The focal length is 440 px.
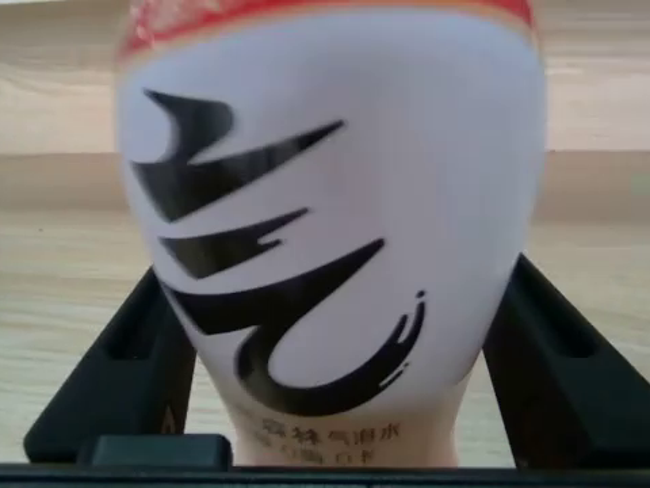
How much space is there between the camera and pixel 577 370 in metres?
0.078

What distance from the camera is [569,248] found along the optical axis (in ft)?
1.007

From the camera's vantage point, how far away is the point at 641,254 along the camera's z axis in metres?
0.301

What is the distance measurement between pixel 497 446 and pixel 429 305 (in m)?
0.142

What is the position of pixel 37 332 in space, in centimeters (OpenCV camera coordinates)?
(-17.1, 5.3, 25.3)

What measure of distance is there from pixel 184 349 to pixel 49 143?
0.516 m

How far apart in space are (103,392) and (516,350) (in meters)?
0.077

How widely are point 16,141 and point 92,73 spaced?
143 millimetres

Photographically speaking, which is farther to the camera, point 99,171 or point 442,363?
point 99,171

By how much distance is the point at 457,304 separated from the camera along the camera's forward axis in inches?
3.25

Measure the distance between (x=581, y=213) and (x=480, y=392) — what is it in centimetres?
20.3

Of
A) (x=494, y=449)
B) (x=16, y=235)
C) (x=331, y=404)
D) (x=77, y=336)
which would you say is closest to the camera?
(x=331, y=404)

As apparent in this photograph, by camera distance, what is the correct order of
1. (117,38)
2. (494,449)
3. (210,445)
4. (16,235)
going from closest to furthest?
(210,445) → (494,449) → (16,235) → (117,38)

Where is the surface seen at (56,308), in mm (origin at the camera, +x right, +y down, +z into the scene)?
(-170, 41, 271)

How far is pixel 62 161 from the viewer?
476mm

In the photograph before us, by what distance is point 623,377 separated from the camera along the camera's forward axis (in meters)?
0.077

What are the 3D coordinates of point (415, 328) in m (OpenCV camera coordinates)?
(0.016, 0.015, 0.080)

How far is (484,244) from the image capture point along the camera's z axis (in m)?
0.078

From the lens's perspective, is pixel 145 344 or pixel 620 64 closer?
pixel 145 344

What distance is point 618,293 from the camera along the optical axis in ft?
0.882

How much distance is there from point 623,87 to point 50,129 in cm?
58.1

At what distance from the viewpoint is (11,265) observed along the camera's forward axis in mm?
315

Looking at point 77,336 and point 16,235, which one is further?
point 16,235
